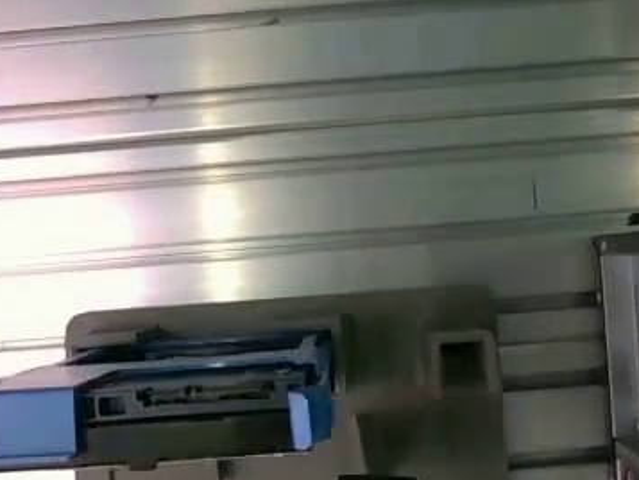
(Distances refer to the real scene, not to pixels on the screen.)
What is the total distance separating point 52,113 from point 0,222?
0.209ft

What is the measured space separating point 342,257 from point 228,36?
0.13 metres

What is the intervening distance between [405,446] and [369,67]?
0.642 ft

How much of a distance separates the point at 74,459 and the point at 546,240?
10.01 inches

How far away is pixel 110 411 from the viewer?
8.48 inches

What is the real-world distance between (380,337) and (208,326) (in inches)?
3.45

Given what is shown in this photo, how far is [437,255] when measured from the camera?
1.206 ft

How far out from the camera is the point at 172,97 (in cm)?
37.6

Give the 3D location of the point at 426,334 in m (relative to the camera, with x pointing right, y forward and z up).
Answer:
(0.054, 0.359, -0.048)

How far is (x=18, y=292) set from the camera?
373 millimetres

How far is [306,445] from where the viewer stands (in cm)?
20.1

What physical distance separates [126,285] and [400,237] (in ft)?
0.47

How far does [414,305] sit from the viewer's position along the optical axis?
1.183ft

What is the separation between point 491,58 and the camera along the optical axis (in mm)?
371

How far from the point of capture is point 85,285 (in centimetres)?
37.2

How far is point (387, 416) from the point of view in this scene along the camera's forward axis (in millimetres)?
358

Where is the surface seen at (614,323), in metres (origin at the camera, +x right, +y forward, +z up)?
(0.148, 0.353, -0.042)

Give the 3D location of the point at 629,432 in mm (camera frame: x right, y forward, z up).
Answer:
(154, 349, -95)
